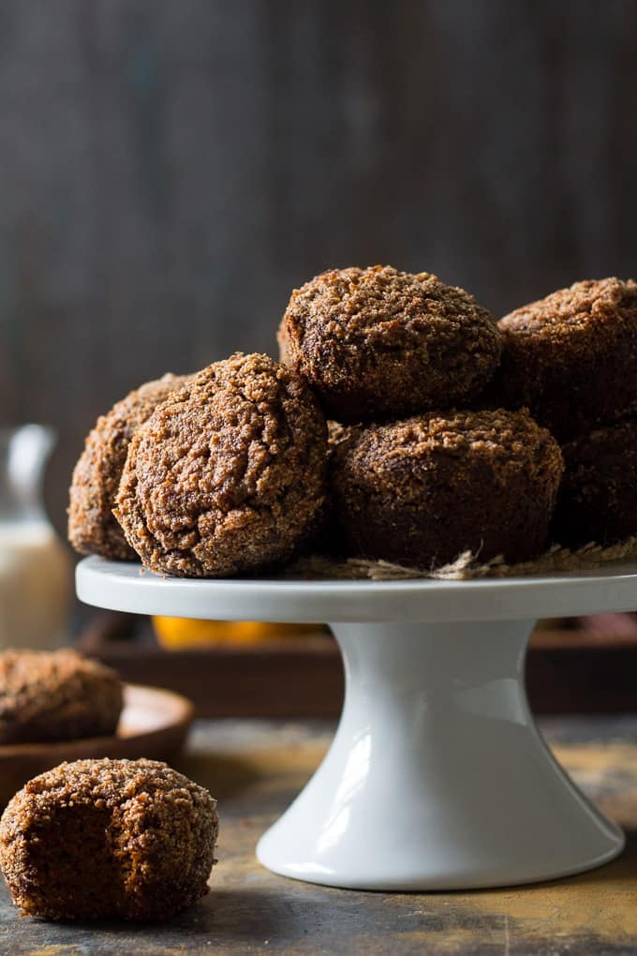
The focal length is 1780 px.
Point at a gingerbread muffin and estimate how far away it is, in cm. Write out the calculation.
Pixel: (448, 487)
Endpoints: (335, 497), (560, 476)
Apparent span = √((560 − 335)² + (497 − 476)²) = 226 px
True span ≈ 7.0 cm
Distance = focal length × true span / apparent span = 1780 × 7.0 / 226 = 55.1 cm
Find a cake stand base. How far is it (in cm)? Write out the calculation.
Pixel: (437, 772)
Endpoints: (317, 772), (564, 772)
Apparent span = 564 − 317 = 247 px
True span ≈ 8.3 cm
Distance = focal length × true span / apparent span = 1780 × 8.3 / 247 = 59.8 cm
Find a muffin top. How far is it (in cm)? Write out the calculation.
Pixel: (449, 450)
Endpoints: (334, 456), (555, 442)
Apparent span = √((555 − 334)² + (456 − 442)²) = 221 px
True span ≈ 6.8 cm
Distance = focal length × true span / apparent span = 1780 × 6.8 / 221 = 54.8 cm
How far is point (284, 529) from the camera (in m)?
0.545
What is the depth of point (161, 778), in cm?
55.8
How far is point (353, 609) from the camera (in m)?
0.522
